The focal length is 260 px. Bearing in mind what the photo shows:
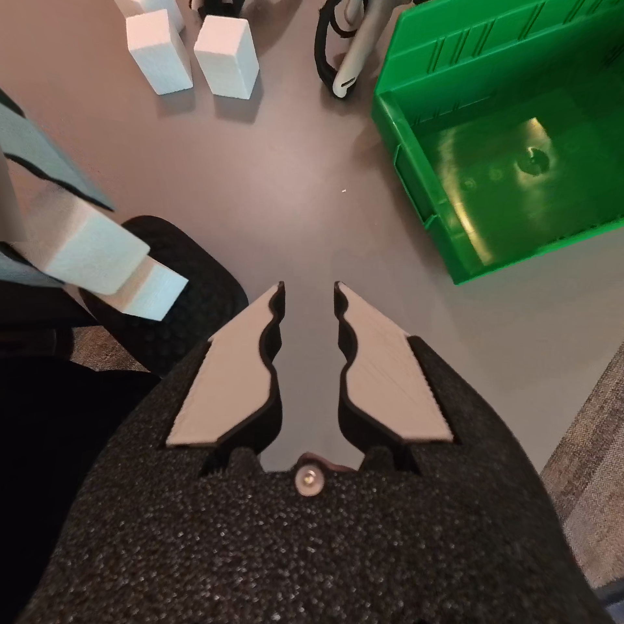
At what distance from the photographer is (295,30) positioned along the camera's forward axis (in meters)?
0.341

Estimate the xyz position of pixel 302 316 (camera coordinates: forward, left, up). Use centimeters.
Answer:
(27.3, 1.0, -0.4)

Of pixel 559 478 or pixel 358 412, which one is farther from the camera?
pixel 559 478

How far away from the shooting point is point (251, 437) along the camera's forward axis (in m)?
0.068

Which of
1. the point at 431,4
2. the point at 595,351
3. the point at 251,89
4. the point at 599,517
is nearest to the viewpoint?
the point at 431,4

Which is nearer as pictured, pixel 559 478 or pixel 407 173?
pixel 407 173

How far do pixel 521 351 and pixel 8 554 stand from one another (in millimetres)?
417

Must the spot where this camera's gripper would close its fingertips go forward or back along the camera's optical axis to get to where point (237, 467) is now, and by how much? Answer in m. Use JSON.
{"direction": "back", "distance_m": 0.096}

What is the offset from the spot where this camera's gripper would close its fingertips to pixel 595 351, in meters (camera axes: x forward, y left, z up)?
(0.093, -0.267, -0.051)

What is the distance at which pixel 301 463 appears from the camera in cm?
24.3

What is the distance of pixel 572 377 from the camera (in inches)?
9.59

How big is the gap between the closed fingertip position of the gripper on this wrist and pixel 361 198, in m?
0.187

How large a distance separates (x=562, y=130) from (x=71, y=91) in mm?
605

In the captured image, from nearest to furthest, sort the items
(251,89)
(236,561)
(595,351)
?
(236,561) < (595,351) < (251,89)

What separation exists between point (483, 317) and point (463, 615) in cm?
27.0

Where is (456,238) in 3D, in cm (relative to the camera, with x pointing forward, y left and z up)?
(22.1, -12.2, 6.2)

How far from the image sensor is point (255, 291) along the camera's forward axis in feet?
0.924

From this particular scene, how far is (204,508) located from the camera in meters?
0.047

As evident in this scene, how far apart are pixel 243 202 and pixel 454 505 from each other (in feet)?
1.047

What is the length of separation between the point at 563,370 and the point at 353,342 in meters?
0.268

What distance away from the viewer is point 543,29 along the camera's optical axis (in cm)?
25.0

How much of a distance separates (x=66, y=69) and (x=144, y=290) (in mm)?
390

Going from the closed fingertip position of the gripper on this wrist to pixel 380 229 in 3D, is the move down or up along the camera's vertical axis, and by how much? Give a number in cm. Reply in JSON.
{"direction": "up", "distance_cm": 7.5}

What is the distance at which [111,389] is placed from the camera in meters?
0.277

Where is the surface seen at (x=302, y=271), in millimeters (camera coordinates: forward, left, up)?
(282, 10, 44)

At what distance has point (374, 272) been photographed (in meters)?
0.276

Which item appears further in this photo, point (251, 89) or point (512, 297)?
point (251, 89)
